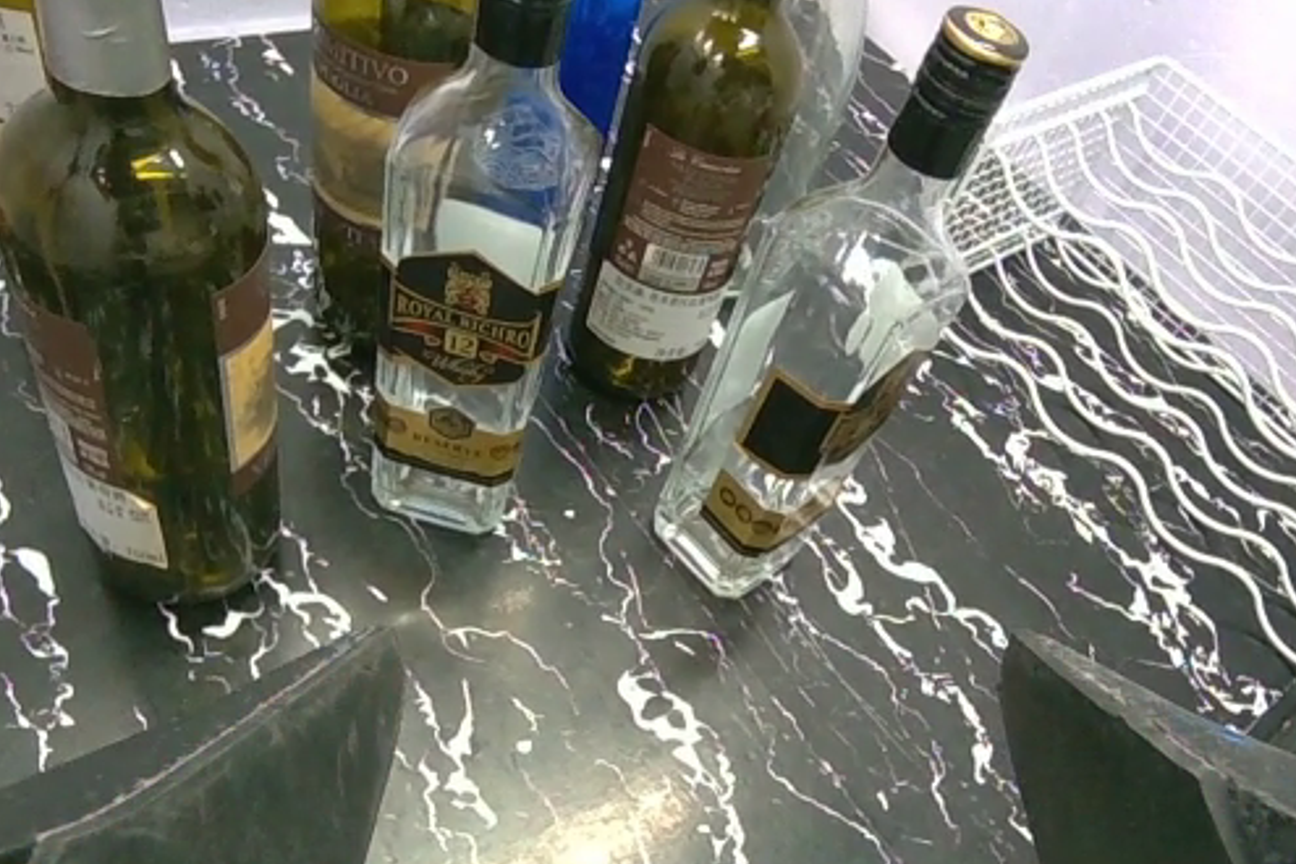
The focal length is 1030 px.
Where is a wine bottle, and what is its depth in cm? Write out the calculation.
Pixel: (718, 74)
Opposite edges: (621, 115), (773, 162)
Size in pixels = sqrt((773 - 621)**2 + (162 - 115)**2) = 159 px
True size ~ 7.1 cm
Depth = focal length * true size / size in pixels = 1030 * 7.1 / 159 = 46.0 cm
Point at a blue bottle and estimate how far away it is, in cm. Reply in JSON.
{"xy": [590, 56], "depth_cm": 51.8}
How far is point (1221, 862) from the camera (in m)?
0.086
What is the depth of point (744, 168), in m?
0.450
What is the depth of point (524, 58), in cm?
31.9
